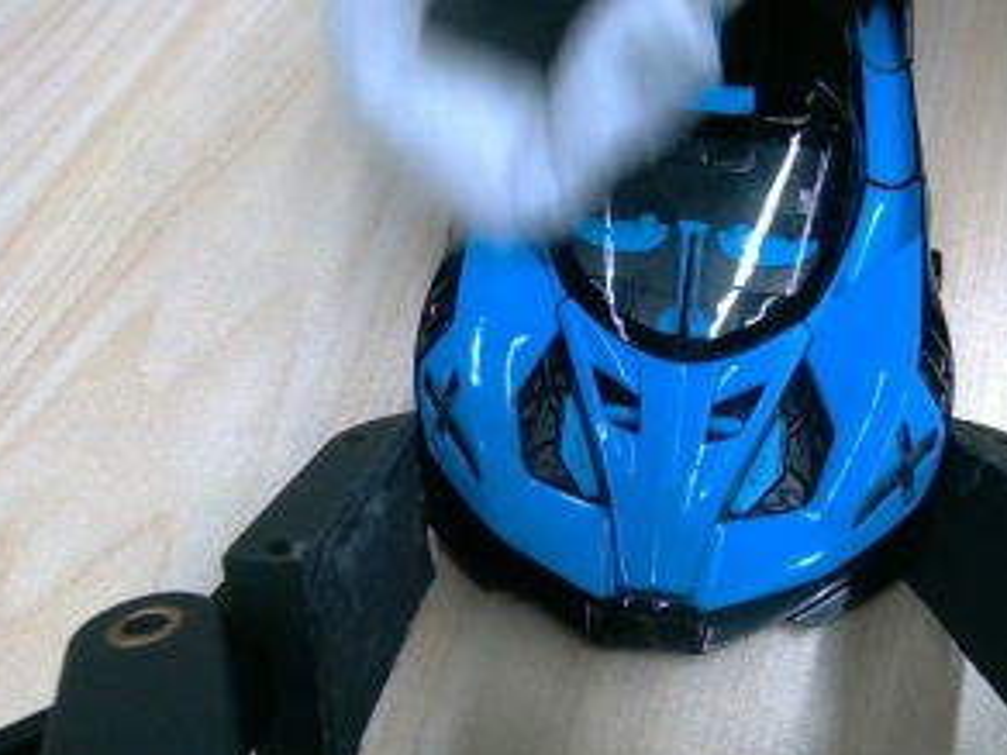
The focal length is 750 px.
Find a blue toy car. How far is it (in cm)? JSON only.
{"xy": [688, 367], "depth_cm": 8.0}
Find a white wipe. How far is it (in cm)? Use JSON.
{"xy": [515, 139], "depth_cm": 9.0}
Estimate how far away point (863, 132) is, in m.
0.08
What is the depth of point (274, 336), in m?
0.12
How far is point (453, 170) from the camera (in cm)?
9.0
